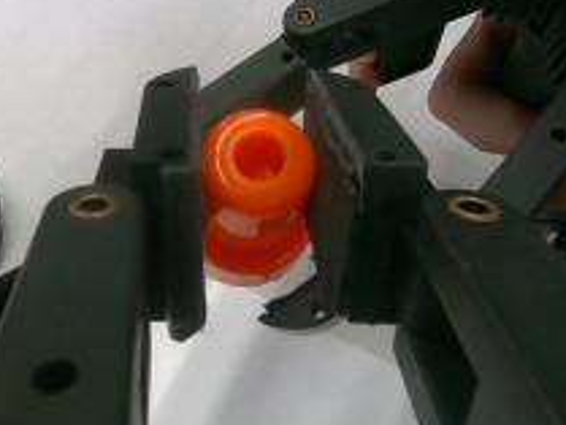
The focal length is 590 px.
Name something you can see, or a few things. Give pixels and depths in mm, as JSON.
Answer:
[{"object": "orange stamp", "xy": [258, 188], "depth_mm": 102}]

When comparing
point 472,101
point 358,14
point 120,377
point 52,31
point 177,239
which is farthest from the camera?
point 52,31

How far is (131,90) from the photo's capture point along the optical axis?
250mm

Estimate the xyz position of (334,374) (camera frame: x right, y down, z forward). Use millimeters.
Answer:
(16, 54, 202)

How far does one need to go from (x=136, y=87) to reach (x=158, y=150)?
17.8 cm

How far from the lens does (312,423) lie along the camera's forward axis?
0.190 metres

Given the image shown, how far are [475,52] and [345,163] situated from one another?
0.107 m

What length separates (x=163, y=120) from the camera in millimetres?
94

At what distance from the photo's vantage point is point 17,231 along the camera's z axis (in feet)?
0.652

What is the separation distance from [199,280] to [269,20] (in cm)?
23.9

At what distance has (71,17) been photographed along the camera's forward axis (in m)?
0.267

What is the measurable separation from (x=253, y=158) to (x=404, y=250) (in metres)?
0.032

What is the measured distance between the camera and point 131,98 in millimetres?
247

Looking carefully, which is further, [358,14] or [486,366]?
[358,14]

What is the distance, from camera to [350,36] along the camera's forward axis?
0.143 metres

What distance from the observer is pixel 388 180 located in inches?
3.40

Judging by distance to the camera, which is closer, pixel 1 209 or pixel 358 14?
pixel 358 14

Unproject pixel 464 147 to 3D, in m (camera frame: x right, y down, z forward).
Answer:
(0.083, -0.031, 0.283)
